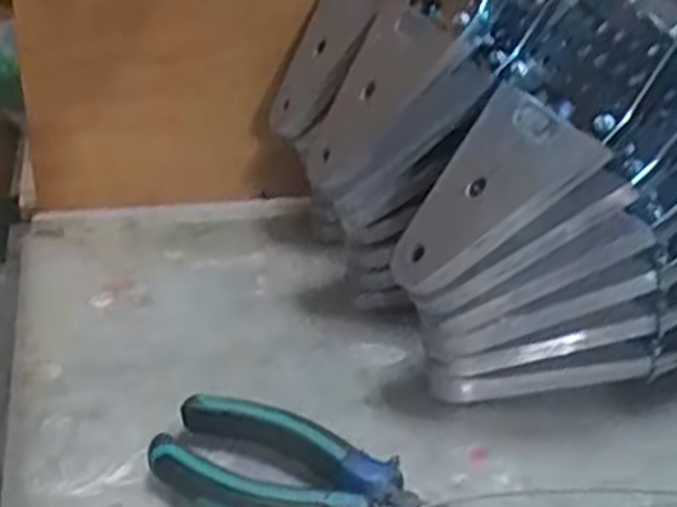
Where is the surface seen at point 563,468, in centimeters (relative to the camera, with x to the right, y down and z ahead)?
(9.2, 8.8, 36.7)

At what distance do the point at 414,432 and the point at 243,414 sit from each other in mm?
77

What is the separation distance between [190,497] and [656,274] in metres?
0.212

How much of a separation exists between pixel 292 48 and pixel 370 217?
13.8cm

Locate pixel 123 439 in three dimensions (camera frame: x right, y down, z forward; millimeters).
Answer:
(-89, 76, 361)

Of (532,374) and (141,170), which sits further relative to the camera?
(141,170)

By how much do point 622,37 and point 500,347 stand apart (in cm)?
13.7

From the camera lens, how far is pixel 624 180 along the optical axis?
13.80 inches

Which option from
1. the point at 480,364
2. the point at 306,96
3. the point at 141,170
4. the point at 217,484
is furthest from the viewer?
the point at 141,170

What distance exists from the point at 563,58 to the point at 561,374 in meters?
0.139

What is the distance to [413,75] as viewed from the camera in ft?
1.307

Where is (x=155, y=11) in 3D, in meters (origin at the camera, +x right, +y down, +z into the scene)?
(-0.104, -0.137, 0.499)

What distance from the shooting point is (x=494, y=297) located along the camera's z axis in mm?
371

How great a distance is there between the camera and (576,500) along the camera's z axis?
1.154 ft

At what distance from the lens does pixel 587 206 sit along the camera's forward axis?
35.3 cm

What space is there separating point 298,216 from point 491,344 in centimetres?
18.8

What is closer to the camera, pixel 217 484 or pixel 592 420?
pixel 217 484

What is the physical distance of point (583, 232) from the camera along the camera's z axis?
1.182 feet

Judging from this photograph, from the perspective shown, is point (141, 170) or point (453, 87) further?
point (141, 170)

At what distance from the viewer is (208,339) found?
16.72 inches

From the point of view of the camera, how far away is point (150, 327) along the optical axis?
1.402ft

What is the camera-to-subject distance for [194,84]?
0.513 metres

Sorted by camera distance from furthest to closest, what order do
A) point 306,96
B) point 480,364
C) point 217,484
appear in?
point 306,96 → point 480,364 → point 217,484
